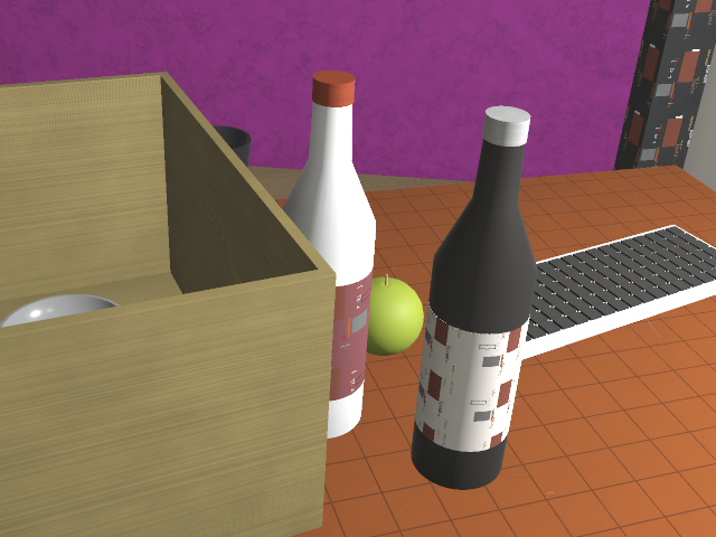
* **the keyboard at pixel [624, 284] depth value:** 98.2 cm.
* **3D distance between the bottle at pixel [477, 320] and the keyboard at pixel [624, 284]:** 39.9 cm.
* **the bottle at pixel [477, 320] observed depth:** 64.0 cm.
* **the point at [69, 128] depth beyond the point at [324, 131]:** 20.4 cm.
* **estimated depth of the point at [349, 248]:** 67.6 cm.
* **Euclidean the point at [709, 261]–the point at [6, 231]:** 76.0 cm.
